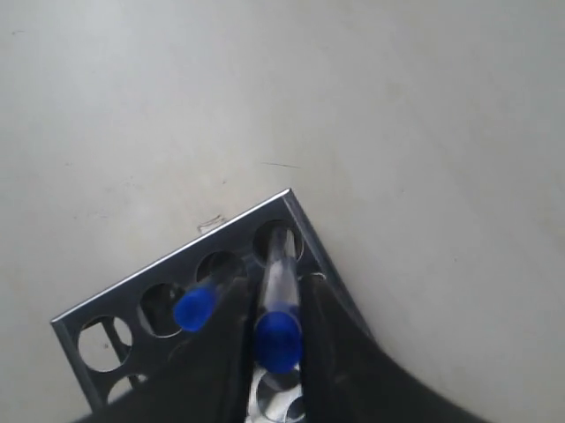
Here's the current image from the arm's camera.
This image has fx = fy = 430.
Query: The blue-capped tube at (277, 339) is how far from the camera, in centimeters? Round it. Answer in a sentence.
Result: The camera is 10 cm from the blue-capped tube at (277, 339).
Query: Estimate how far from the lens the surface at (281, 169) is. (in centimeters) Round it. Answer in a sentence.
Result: I'd estimate 27 cm.
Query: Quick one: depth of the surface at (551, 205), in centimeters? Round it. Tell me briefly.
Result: Approximately 27 cm.
